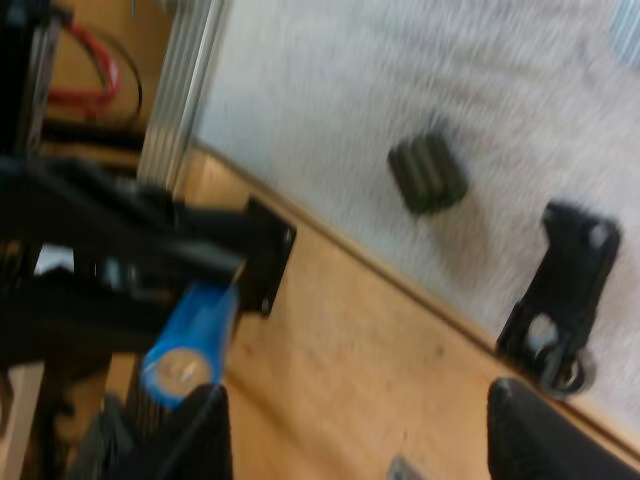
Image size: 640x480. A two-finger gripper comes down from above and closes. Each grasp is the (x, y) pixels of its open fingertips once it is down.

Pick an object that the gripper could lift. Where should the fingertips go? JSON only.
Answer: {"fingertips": [[421, 226], [450, 123]]}

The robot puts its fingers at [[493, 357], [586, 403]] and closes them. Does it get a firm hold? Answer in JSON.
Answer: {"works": false, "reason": "slips"}

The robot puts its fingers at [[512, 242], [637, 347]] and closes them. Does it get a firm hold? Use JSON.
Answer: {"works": true}

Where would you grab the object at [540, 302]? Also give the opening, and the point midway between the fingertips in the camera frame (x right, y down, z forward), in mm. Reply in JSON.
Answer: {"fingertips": [[516, 282], [614, 320]], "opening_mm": 58, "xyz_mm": [127, 27, 331]}

